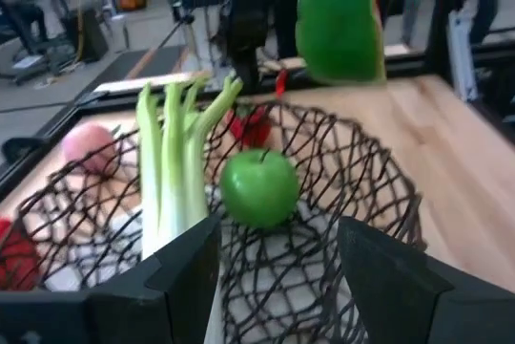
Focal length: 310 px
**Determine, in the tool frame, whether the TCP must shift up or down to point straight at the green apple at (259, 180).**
It's down in the gripper's frame.

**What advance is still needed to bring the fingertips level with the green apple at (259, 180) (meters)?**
0.173 m ahead.

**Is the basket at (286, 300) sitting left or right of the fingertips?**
Confirmed: right.

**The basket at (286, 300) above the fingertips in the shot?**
No.

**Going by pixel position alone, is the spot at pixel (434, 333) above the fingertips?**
No.

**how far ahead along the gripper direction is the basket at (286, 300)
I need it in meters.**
0.117 m in the pointing direction.

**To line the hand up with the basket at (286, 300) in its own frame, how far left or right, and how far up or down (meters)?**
It's 0.019 m to the right and 0.137 m down in the gripper's frame.

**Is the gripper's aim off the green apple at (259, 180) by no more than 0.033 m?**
no

